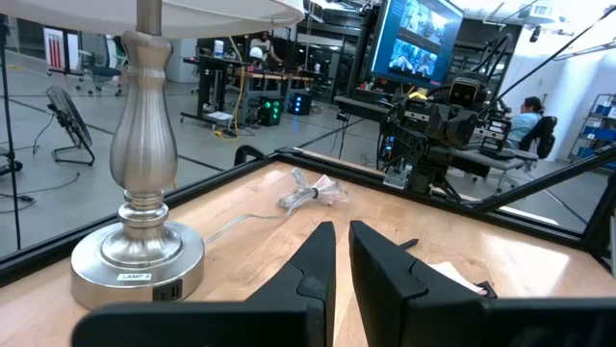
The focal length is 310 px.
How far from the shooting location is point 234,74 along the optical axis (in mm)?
4540

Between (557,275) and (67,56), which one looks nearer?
(557,275)

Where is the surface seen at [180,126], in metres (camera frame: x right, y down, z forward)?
(-1.764, -0.679, 4.217)

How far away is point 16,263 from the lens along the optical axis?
11.88 inches

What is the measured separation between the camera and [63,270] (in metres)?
0.324

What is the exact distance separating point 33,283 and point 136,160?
16.8cm

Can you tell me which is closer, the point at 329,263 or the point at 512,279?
the point at 329,263

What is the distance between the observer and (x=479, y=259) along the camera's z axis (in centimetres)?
52.1

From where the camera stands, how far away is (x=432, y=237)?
56.7cm

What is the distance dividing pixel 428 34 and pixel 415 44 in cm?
10.8

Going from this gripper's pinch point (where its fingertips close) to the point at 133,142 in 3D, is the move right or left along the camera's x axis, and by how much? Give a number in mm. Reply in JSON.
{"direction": "left", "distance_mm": 166}

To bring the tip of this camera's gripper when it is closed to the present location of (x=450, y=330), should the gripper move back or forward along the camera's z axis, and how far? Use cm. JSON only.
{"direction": "back", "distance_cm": 6.7}

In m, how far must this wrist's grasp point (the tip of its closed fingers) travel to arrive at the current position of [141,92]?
0.242

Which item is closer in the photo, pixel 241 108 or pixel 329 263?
pixel 329 263

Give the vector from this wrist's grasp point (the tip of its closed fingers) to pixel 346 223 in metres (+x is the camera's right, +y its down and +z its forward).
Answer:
(0.055, 0.063, 0.447)

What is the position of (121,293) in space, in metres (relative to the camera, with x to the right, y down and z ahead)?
(-0.170, 0.105, 0.278)

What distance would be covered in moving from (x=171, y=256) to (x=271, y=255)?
5.44 inches

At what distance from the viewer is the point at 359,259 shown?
0.296 ft

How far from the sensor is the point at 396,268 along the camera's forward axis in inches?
2.77

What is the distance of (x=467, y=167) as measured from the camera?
3.648ft

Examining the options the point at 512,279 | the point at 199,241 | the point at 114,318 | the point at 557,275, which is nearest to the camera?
the point at 114,318

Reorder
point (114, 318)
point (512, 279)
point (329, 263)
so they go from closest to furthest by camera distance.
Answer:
point (114, 318), point (329, 263), point (512, 279)

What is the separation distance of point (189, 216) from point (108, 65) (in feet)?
20.157

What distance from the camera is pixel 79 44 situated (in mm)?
4986

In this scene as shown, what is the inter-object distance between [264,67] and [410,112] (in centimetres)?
471.6

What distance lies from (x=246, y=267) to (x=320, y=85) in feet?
17.284

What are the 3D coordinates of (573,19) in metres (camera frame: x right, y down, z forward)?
(3.802, -2.271, 4.470)
